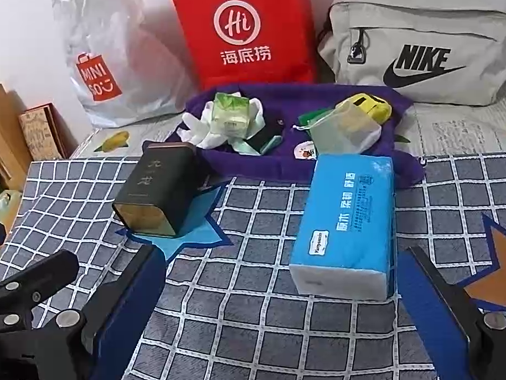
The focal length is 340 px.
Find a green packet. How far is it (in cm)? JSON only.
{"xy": [230, 117], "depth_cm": 49.2}
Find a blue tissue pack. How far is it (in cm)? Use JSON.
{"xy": [344, 250], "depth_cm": 28.9}
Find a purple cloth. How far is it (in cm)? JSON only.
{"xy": [285, 102], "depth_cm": 60.5}
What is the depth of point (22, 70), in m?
0.789
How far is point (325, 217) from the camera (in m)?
0.321
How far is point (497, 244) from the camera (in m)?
0.314
